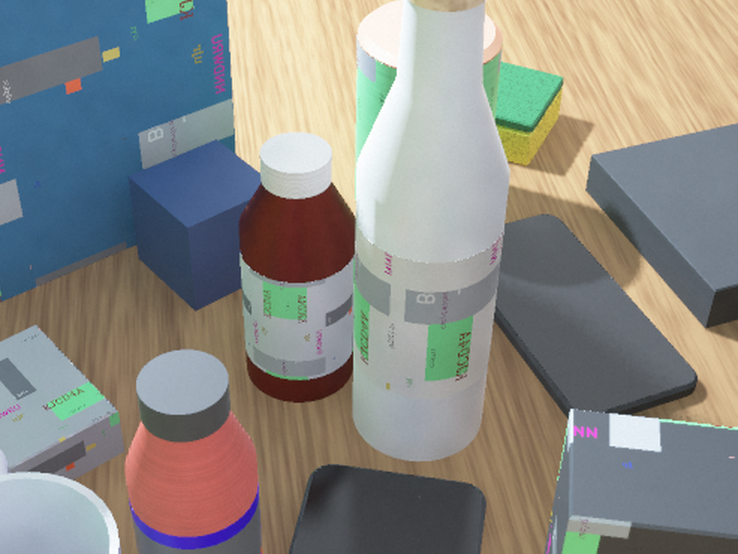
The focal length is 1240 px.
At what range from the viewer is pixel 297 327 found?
1.786ft

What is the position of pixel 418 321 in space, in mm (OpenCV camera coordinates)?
(20, 18, 495)

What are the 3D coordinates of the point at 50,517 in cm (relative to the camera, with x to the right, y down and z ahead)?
(-11.6, 8.8, 45.2)

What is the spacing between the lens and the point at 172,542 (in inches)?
16.69

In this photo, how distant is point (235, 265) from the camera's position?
624 millimetres

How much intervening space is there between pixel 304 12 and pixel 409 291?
42.4cm

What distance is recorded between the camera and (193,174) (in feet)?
2.036

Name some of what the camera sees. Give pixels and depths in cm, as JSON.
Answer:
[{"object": "cube", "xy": [193, 220], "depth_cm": 59.2}, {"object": "bottle", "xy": [430, 214], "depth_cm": 46.0}]

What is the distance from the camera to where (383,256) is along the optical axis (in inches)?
18.96

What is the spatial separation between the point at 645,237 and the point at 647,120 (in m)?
0.137

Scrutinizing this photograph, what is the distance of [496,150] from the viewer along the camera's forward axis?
18.35 inches

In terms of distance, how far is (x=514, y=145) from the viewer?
0.717m

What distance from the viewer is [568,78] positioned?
0.801m
